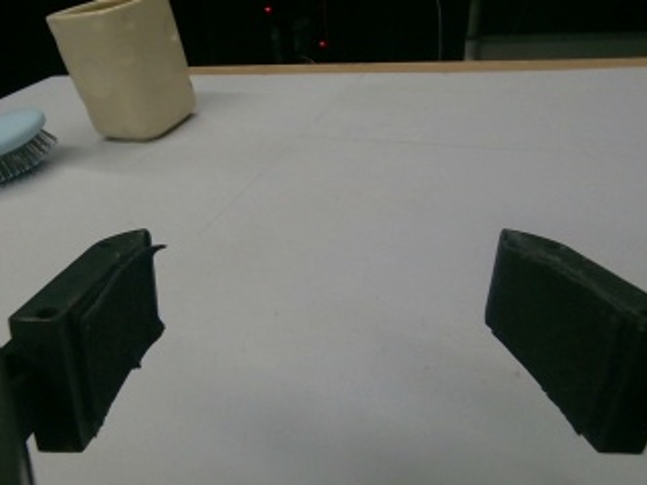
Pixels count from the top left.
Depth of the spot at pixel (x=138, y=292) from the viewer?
82 millimetres.
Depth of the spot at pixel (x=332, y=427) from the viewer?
153 millimetres.
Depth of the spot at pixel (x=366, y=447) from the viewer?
146 millimetres.
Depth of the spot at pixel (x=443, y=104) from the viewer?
363 millimetres.
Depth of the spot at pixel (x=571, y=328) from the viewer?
82 millimetres.
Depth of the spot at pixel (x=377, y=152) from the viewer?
310 millimetres.
